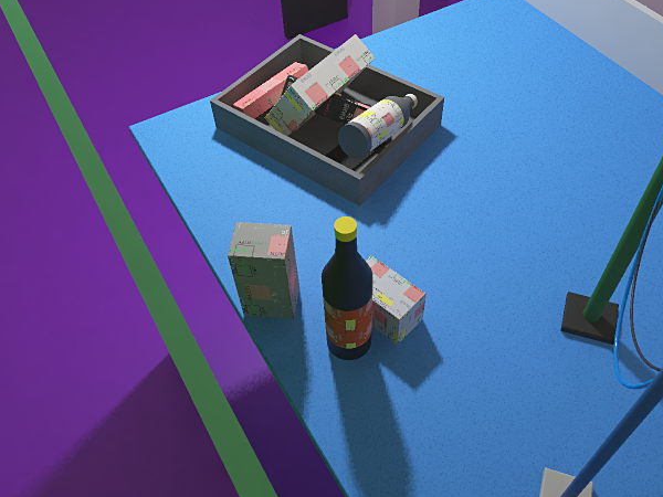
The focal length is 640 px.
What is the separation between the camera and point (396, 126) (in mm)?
1263

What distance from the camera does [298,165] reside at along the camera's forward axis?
1.312 meters

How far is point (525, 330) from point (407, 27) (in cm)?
92.0

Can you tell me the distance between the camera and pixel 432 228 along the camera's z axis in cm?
122.5

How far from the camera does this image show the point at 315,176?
1.299 meters

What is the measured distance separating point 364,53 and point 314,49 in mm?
192

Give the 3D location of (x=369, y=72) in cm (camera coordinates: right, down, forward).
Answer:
(8.5, -39.3, 142.9)

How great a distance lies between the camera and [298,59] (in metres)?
1.538

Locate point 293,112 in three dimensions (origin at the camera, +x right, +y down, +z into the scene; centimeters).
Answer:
(-7.7, -27.8, 130.2)

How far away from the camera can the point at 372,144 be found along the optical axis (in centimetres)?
121.1

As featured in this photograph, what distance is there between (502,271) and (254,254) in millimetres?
464

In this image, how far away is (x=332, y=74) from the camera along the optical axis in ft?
4.263

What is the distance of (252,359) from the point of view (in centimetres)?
210.6

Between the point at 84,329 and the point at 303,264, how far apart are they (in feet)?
4.348

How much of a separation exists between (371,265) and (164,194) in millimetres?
1711

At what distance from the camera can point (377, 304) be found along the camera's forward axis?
102.8cm

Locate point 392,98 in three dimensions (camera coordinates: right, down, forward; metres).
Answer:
(0.123, -0.300, 1.281)
